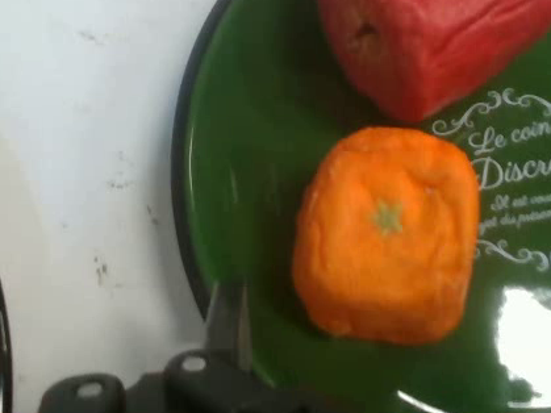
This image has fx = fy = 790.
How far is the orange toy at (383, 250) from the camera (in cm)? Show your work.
True size ~ 6.3 cm
Opposite edges: (372, 338), (400, 128)
Size in pixels = sqrt((400 - 372)**2 + (338 - 128)**2) = 212 px
Depth = focal length * true size / size in pixels = 790 * 6.3 / 212 = 23.5 cm
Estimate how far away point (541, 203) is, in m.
0.27
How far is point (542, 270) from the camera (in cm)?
26.2
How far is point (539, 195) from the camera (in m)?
0.27
